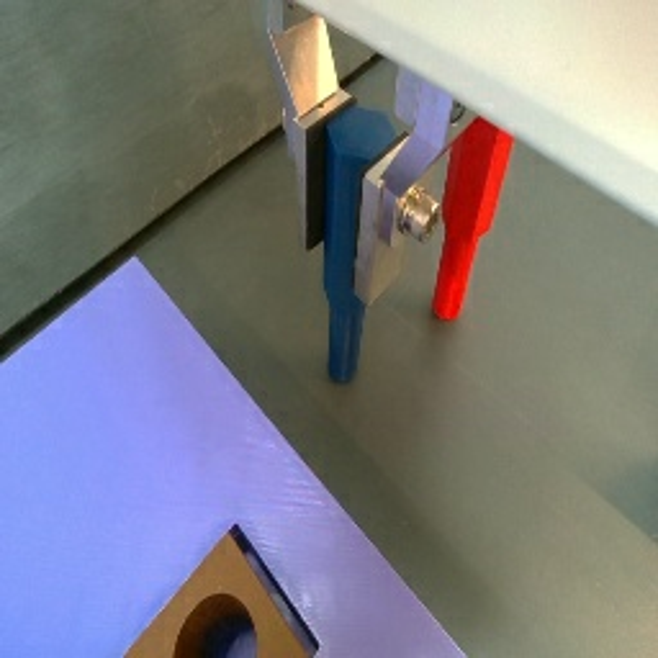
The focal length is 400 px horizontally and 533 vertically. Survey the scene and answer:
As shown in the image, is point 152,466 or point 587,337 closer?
point 152,466

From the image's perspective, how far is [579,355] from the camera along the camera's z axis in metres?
0.198

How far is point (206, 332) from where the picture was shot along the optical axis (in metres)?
0.218

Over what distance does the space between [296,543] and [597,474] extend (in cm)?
13.8

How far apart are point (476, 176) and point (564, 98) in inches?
4.04

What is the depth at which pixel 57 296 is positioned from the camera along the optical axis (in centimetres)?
23.1

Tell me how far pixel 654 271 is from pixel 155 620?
27.0cm

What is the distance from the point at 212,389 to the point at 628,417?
183mm

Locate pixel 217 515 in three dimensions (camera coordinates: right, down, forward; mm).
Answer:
(-30, 40, 116)

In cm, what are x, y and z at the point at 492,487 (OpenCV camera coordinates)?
(7.3, 5.0, 17.0)

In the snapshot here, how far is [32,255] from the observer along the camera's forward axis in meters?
0.222

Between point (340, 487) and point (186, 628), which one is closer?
point (186, 628)

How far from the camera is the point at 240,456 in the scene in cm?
12.4

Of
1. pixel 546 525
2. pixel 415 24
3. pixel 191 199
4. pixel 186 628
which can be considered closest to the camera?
pixel 415 24

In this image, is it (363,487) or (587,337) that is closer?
(363,487)

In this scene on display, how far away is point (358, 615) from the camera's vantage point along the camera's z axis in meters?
0.102

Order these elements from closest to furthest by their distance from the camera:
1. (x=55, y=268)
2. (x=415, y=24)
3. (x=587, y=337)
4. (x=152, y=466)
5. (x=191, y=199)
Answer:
(x=415, y=24) < (x=152, y=466) < (x=587, y=337) < (x=55, y=268) < (x=191, y=199)

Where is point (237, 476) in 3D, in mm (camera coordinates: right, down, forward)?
(-25, 33, 121)

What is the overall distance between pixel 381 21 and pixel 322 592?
0.100m

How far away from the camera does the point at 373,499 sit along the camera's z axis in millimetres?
170

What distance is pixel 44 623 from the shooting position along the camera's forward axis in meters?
0.105

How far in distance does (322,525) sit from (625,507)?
0.441 ft

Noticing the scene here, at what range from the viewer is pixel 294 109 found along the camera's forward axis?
5.07 inches
